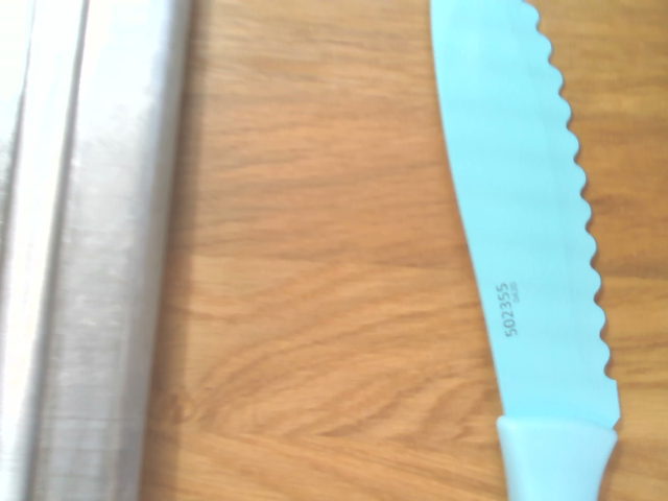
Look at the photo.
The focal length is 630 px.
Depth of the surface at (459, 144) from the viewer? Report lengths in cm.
18.0
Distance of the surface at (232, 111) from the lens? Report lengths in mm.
179
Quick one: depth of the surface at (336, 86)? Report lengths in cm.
18.1
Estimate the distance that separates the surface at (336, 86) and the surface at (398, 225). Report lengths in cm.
4.4
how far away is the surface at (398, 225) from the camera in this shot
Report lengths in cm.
17.9
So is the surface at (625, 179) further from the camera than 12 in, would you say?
No.
